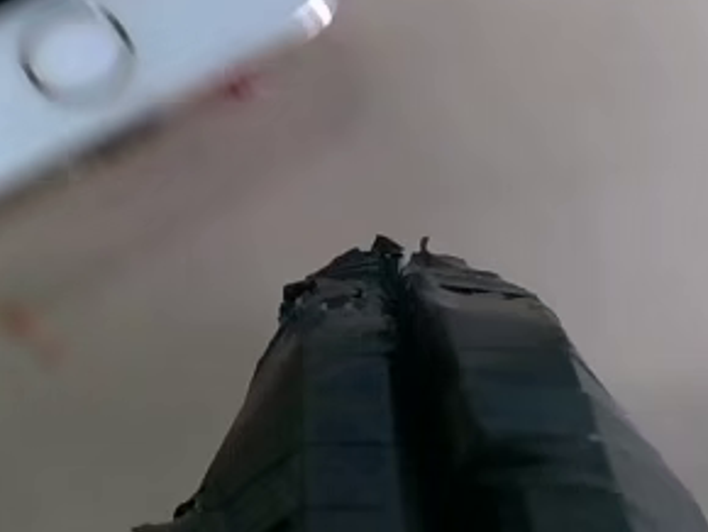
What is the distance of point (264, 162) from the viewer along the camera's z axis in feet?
0.366

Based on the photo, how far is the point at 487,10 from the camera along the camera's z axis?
0.405ft

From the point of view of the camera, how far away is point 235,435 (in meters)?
0.071

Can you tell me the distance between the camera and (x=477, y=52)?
0.121m

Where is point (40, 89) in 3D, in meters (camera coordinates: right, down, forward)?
(-0.033, -0.019, 0.100)

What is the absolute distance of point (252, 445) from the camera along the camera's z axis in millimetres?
67

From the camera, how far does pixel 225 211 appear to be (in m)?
0.109

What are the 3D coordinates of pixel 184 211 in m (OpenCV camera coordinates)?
(-0.019, -0.006, 0.109)

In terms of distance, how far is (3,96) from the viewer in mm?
99

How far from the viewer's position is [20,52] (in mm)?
100

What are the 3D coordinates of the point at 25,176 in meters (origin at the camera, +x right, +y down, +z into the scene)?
(-0.034, -0.009, 0.098)

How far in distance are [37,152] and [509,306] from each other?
0.168 ft

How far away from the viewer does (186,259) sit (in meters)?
0.106

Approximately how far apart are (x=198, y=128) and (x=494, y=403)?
0.060 m
